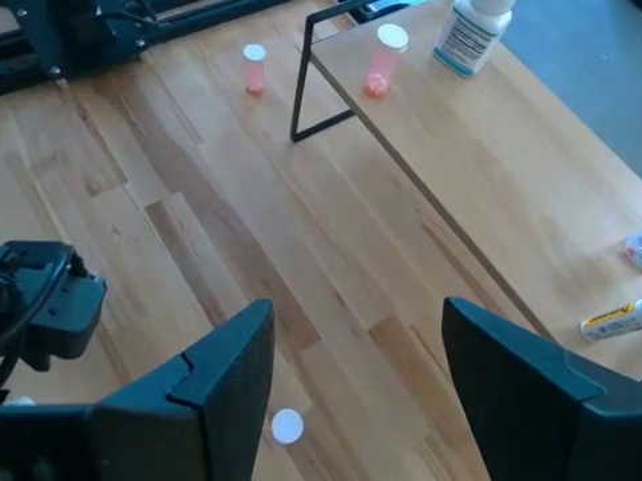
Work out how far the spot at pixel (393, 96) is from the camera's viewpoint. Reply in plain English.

About 40.9 cm.

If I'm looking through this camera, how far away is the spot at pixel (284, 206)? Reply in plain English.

Depth: 51.2 cm.

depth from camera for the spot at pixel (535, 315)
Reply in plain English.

Looks like 33.4 cm.

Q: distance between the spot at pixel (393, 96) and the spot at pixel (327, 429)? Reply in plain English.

Looks like 32.6 cm.

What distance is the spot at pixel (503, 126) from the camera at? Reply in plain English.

Maybe 41.5 cm.

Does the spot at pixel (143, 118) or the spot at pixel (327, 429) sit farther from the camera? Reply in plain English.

The spot at pixel (143, 118), it's more distant.

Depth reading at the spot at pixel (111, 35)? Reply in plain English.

Estimated at 54.4 cm.

